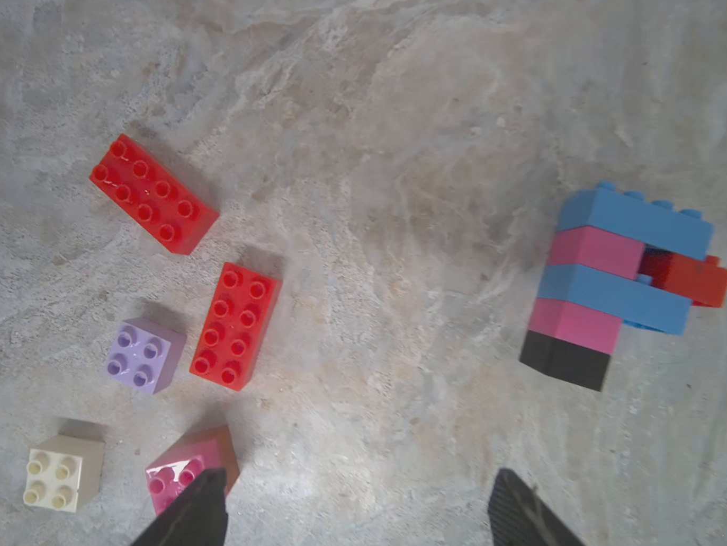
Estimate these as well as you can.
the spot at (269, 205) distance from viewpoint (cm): 22
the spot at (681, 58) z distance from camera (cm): 22
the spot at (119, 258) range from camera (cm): 22
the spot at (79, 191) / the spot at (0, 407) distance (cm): 14
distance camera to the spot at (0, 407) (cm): 22
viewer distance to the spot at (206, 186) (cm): 22
